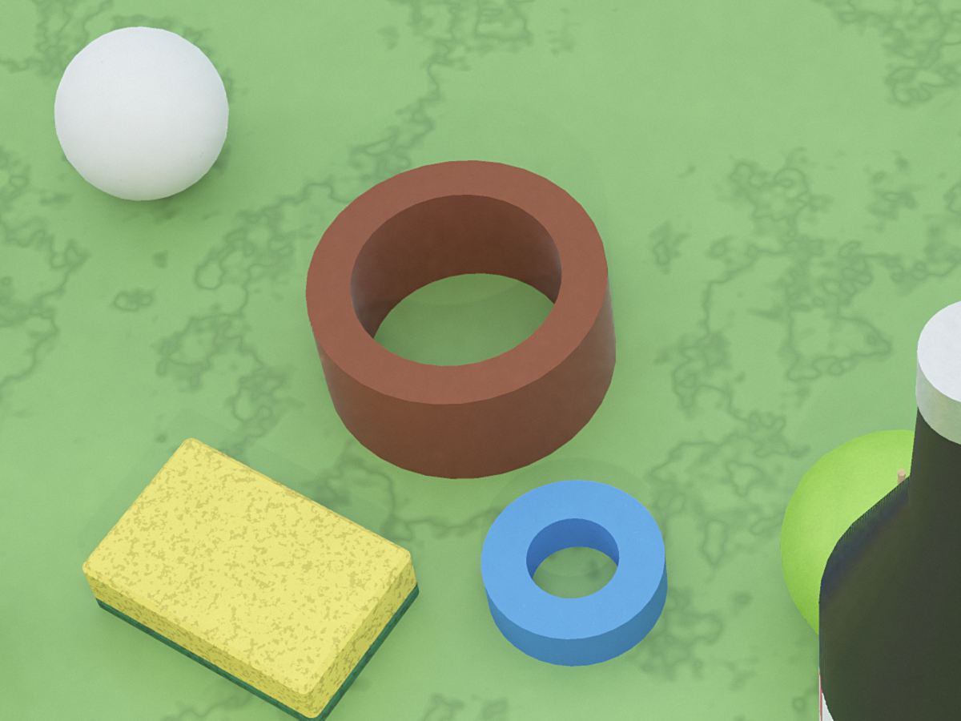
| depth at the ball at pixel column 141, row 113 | 100.8 cm. |
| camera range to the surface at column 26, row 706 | 93.5 cm. |
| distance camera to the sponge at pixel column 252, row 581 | 92.2 cm. |
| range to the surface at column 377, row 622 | 92.1 cm. |
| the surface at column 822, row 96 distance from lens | 105.3 cm. |
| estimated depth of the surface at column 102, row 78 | 101.1 cm. |
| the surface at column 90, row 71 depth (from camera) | 101.5 cm. |
